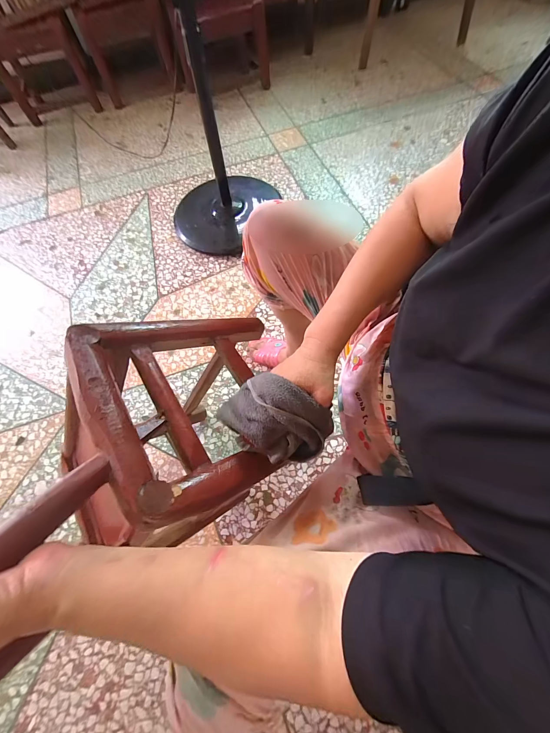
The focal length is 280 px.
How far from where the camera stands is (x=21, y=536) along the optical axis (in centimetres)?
22.8

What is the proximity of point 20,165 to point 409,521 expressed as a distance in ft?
6.860

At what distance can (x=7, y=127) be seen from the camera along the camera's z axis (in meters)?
1.473

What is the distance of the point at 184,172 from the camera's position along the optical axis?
1.273 metres

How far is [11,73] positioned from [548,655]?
2483mm

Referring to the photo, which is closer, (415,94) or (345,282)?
(345,282)

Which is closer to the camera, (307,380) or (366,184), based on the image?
(307,380)

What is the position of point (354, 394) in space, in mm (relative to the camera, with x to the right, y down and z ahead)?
(113, 40, 399)

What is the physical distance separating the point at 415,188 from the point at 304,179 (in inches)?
42.52

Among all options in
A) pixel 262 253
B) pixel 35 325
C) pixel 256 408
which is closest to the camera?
pixel 256 408

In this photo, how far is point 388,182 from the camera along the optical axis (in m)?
1.157

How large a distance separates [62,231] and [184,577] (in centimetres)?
143.2

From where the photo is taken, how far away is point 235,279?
3.314ft

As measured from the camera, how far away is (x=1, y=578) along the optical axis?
7.96 inches

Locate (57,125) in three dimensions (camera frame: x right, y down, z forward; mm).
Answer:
(-1100, -1216, 1419)

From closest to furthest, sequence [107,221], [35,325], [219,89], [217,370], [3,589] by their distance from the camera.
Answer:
1. [3,589]
2. [217,370]
3. [35,325]
4. [107,221]
5. [219,89]

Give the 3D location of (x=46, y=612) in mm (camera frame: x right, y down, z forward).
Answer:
(-161, 174, 199)

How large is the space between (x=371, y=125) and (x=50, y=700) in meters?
2.208

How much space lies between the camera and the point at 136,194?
1.231 meters

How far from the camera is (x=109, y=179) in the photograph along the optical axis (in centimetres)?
128.4

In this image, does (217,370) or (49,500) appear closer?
(49,500)

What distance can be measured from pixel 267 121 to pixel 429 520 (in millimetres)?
1773

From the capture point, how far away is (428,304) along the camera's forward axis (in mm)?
247
